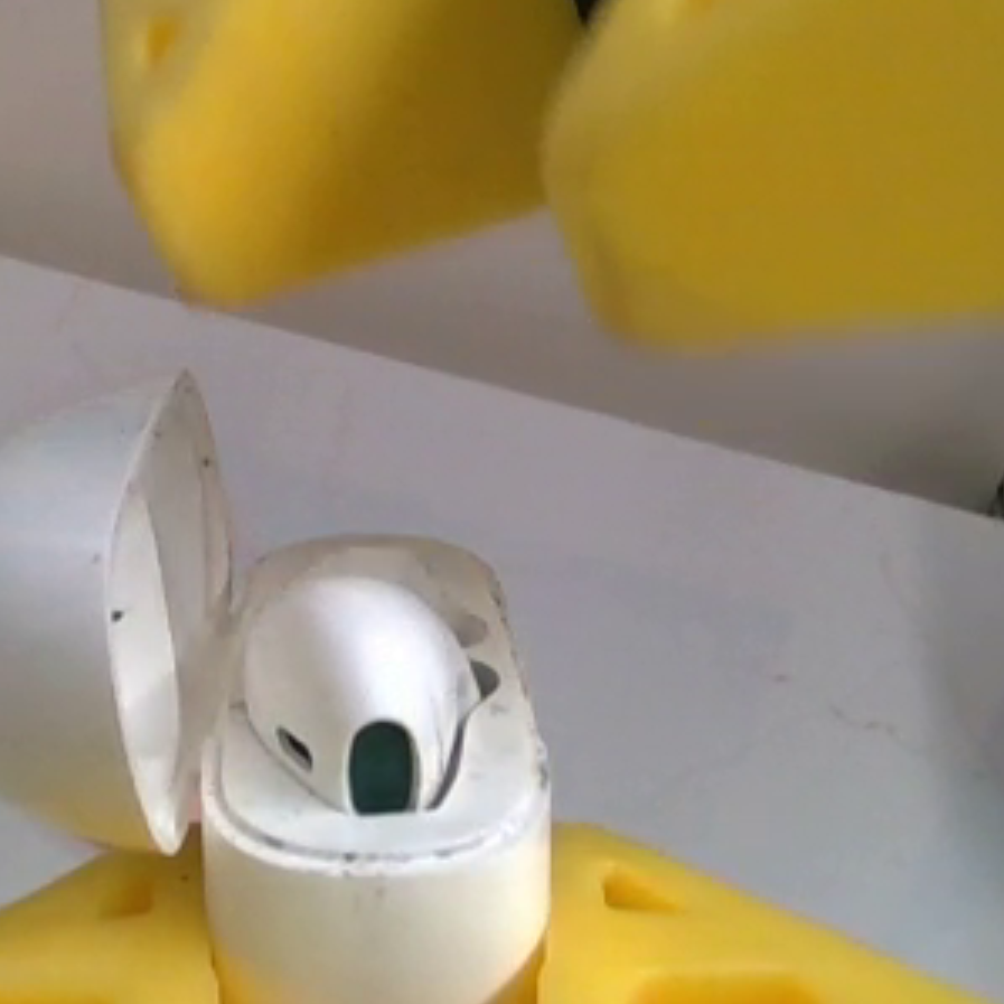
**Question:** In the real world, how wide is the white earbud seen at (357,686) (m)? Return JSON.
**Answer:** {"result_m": 0.013}

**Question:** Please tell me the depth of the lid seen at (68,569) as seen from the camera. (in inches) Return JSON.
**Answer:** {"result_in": 2.8}

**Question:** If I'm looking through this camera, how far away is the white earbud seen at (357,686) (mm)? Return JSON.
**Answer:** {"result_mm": 71}

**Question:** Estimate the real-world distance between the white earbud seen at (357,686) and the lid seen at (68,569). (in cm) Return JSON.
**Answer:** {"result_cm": 1.7}

